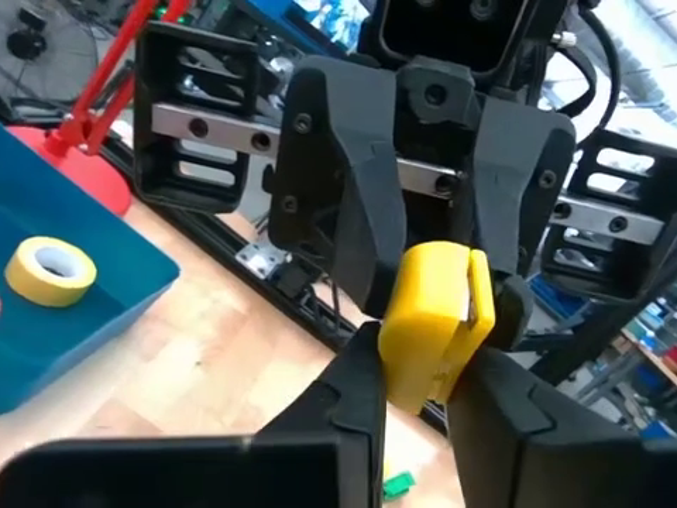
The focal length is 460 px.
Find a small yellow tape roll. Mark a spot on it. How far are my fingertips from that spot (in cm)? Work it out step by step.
Where the fingertips would meet: pixel (409, 338), depth: about 11.0 cm
Small yellow tape roll: pixel (51, 270), depth: about 38.6 cm
Ahead = object depth - fingertip depth = 38.6 - 11.0 = 27.6 cm
Right of the fingertips: about -28.0 cm
Down from the fingertips: about -0.9 cm
Straight-line distance = sqrt(ahead^2 + right^2 + down^2) = sqrt(27.6^2 + (-28.0)^2 + (-0.9)^2) = 39.3 cm
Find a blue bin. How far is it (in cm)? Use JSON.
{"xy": [14, 354], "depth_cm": 26.8}
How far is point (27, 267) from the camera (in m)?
0.362
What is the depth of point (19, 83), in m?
2.087
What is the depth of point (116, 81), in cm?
47.9
